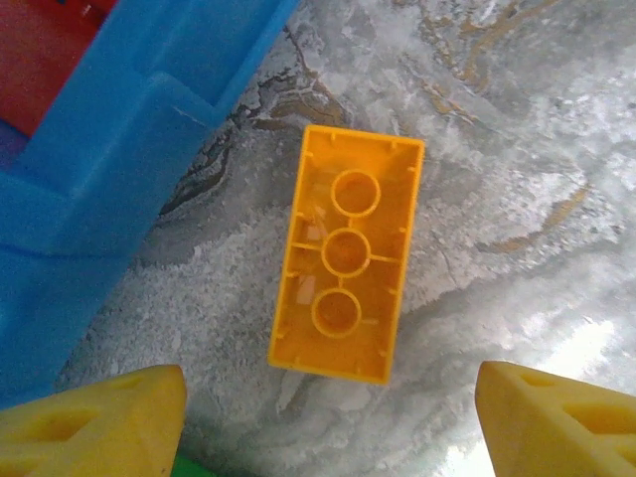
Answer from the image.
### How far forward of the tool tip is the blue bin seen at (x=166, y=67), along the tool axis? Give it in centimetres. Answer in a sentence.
The along-axis distance from the fingertips to the blue bin seen at (x=166, y=67) works out to 2.0 cm.

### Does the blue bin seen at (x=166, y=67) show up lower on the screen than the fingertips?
No.

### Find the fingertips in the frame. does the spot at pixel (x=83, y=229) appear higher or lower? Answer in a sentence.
The spot at pixel (x=83, y=229) is higher in the frame.

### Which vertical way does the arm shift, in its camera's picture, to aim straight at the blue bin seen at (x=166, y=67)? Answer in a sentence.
For pointing at the blue bin seen at (x=166, y=67), the required shift in the wrist image is up.

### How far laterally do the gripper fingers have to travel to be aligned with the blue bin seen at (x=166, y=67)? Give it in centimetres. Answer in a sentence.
The lateral offset of the blue bin seen at (x=166, y=67) from the gripper fingertips is 3.5 cm left.

